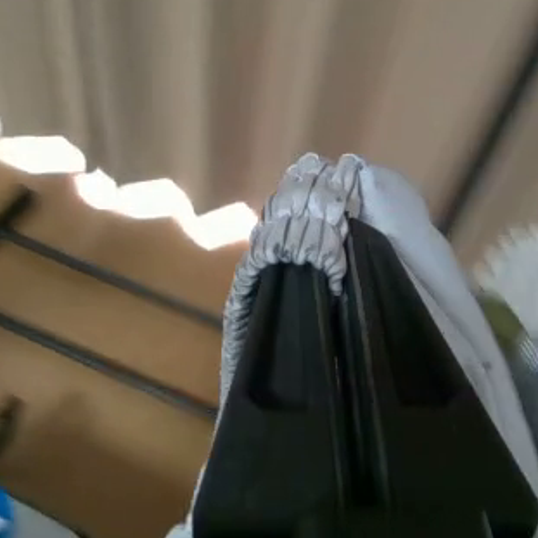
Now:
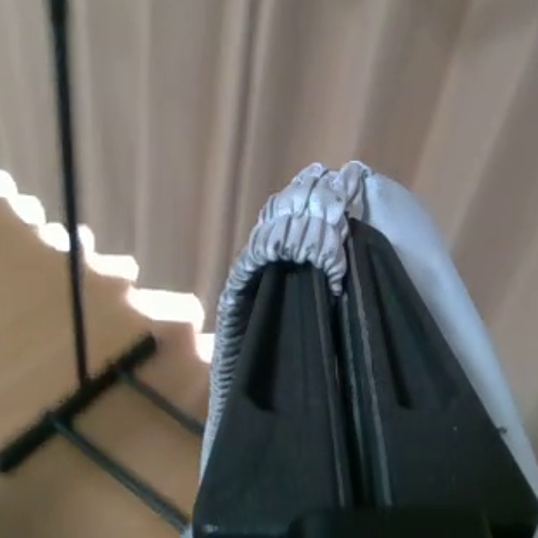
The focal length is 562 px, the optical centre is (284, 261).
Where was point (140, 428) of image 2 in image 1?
[33, 281]
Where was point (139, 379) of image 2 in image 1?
[20, 233]
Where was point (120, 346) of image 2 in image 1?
out of view
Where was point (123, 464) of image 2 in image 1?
[21, 319]
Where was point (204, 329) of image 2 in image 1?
[86, 173]
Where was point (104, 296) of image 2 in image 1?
out of view
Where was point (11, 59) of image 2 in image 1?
out of view
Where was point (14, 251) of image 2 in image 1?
out of view
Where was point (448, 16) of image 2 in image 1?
out of view
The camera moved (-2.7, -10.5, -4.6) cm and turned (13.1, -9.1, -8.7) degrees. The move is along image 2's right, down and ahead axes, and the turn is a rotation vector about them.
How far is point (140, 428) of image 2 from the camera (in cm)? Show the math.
Match in image 1: (33, 281)
Lens distortion: small
Corrected for the turn = (33, 281) rotated by (-13.1, 9.1, 8.7) degrees = (119, 377)
Shift in y = 377 - 428 = -51 px
Pixels from centre = 377 - 261 = 116 px
Depth = (focal length × move down - pixels from centre × move ahead) / shift = (562 × (-10.5) - 116 × (-4.6)) / (-51) = (-5901 - (-533.6)) / (-51) = -5367.4 / (-51) = 105.2 cm
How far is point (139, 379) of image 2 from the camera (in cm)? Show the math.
Match in image 1: (20, 233)
Lens distortion: small
Corrected for the turn = (20, 233) rotated by (-13.1, 9.1, 8.7) degrees = (118, 329)
Shift in y = 329 - 379 = -50 px
Pixels from centre = 329 - 261 = 68 px
Depth = (focal length × move down - pixels from centre × move ahead) / shift = (562 × (-10.5) - 68 × (-4.6)) / (-50) = (-5901 - (-312.8)) / (-50) = -5588.2 / (-50) = 111.8 cm
